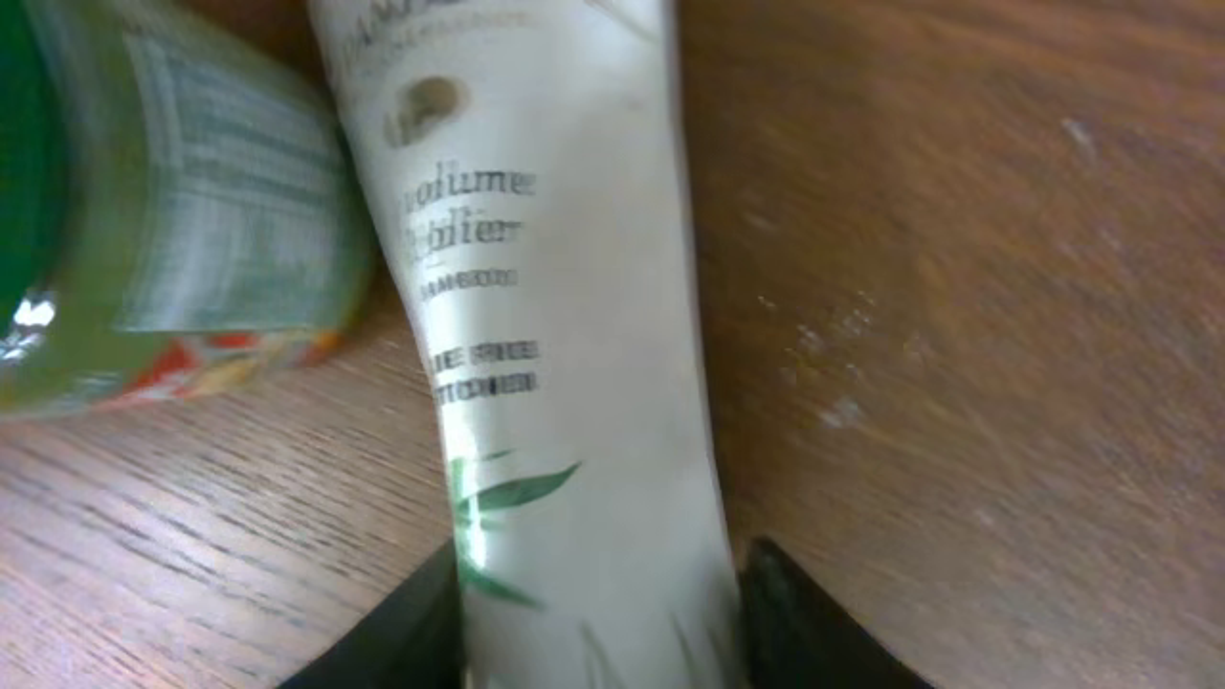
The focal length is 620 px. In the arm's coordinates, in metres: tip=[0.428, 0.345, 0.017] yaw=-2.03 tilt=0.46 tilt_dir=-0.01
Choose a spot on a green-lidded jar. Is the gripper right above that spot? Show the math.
Green-lidded jar: pixel (188, 240)
Spot straight below the gripper: (605, 570)
Error right in the image ≈ -0.050 m
Error up in the image ≈ 0.048 m
Image right, in the arm's axes = (cos(yaw), sin(yaw)) = (cos(-2.03), sin(-2.03)) = (-0.443, -0.896)
Image up, in the arm's axes = (-sin(yaw), cos(yaw)) = (0.896, -0.443)
Move = error right · image right + error up · image up = -0.050 · (-0.443, -0.896) + 0.048 · (0.896, -0.443) = (0.065, 0.024) m
New position = tip + move = (0.428, 0.345) + (0.065, 0.024) = (0.493, 0.369) m
Length of the move = √(0.065² + 0.024²) = 0.069 m
Lined up (within 0.02 m)? 0.069 ≥ 0.02, so no
